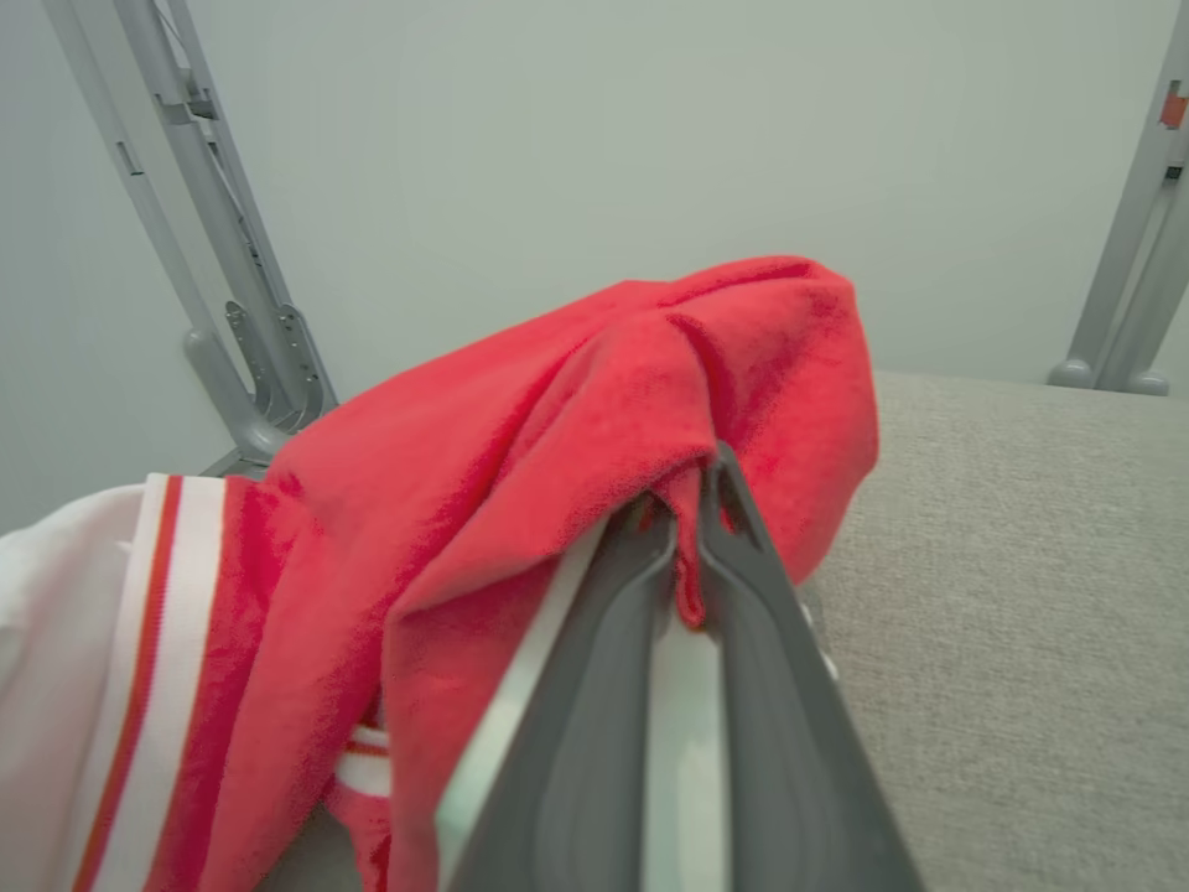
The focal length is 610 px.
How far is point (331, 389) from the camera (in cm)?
90.4
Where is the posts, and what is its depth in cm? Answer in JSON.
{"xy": [208, 234], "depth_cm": 73.0}
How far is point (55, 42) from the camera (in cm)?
53.8
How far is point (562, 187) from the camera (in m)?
0.652
